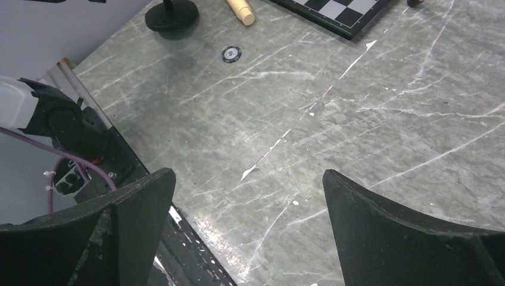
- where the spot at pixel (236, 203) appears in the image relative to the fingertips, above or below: Below.
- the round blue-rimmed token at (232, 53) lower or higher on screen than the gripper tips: Higher.
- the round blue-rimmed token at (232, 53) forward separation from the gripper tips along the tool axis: 0.37 metres.
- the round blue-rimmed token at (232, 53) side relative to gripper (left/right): Left.
